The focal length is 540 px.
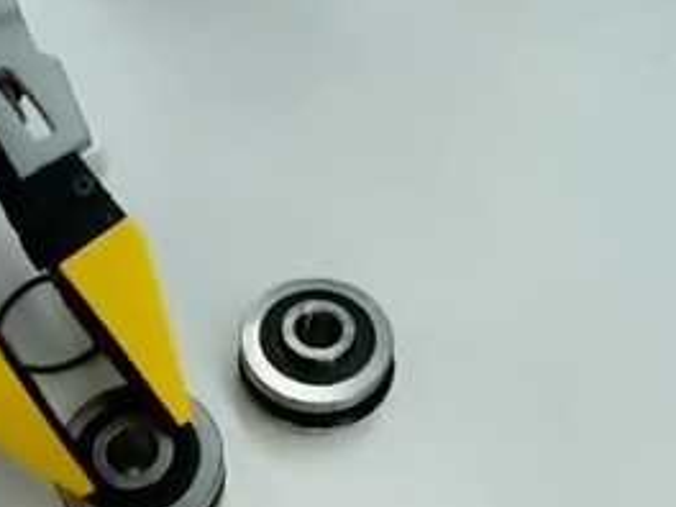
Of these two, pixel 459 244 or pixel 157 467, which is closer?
pixel 157 467

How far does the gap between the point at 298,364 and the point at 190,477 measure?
1.60 inches

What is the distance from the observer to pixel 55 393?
14.2 centimetres

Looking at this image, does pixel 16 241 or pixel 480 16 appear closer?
pixel 16 241

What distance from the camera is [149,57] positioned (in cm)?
29.9

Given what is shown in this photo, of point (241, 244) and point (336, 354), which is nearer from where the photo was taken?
point (336, 354)

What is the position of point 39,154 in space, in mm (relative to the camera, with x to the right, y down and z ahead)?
(-70, -25, 114)

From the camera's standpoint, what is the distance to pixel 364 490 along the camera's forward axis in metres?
0.134

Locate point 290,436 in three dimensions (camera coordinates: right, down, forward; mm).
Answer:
(-11, 50, 143)

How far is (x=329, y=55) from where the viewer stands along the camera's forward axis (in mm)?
310

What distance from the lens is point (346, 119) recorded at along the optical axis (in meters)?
0.258

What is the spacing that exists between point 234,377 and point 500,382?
0.271ft

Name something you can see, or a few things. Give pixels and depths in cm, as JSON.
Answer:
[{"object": "wheel", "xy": [136, 459], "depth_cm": 11.7}]

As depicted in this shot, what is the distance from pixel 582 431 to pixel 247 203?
147 mm

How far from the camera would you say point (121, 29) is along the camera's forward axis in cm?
33.3

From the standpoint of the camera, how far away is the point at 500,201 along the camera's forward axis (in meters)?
0.225

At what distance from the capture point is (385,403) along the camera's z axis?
0.504 ft

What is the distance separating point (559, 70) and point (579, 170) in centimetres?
12.0
